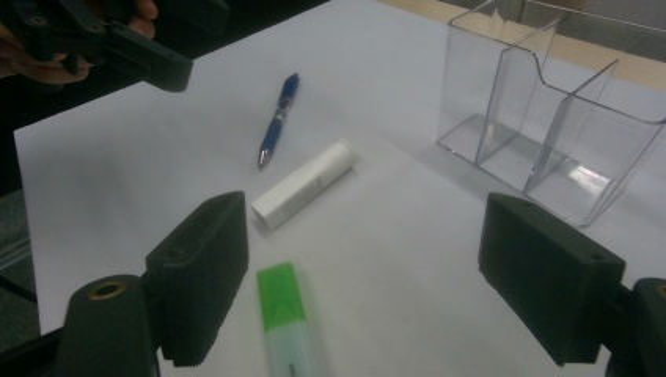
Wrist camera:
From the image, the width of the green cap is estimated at 2 centimeters.
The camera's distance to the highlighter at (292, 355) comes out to 18 centimeters.
